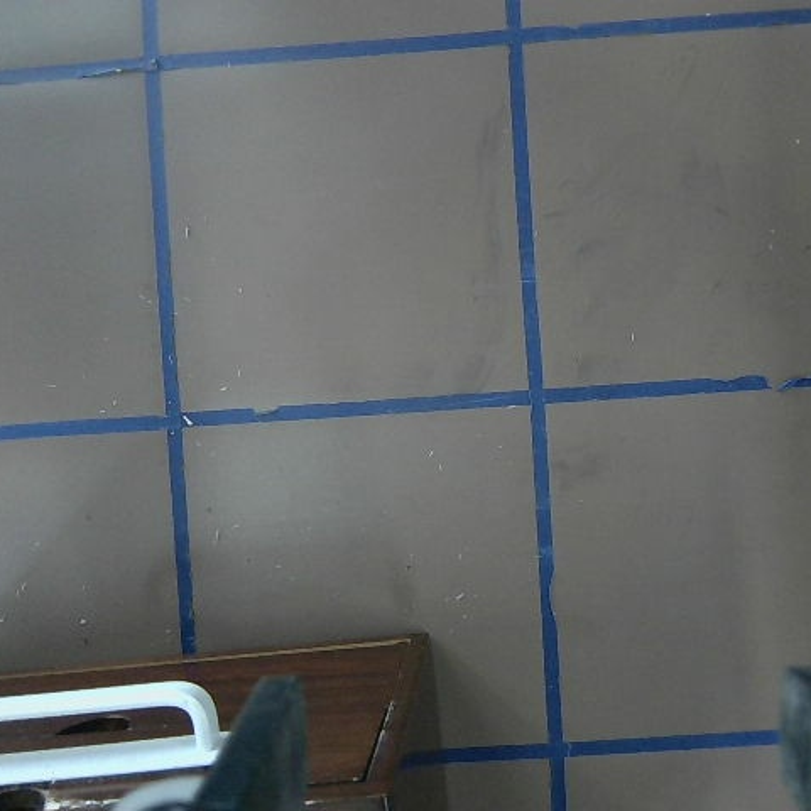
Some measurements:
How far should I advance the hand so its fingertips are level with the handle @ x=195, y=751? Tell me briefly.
Along where the gripper points, the separation between its tips and the handle @ x=195, y=751 is 204mm.

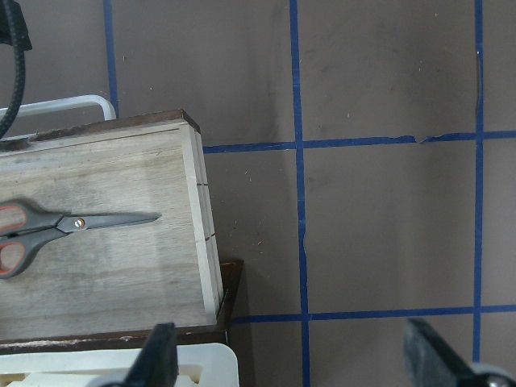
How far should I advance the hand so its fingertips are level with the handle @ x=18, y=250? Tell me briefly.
Along where the gripper points, the separation between its tips and the handle @ x=18, y=250 is 224mm.

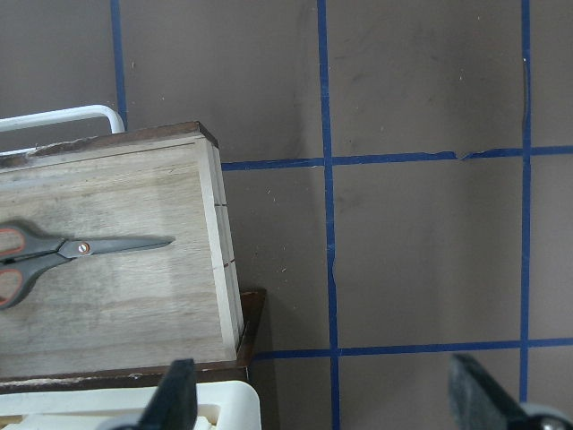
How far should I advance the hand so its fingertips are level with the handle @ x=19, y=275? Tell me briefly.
Along where the gripper points, the separation between its tips and the handle @ x=19, y=275 is 221mm.

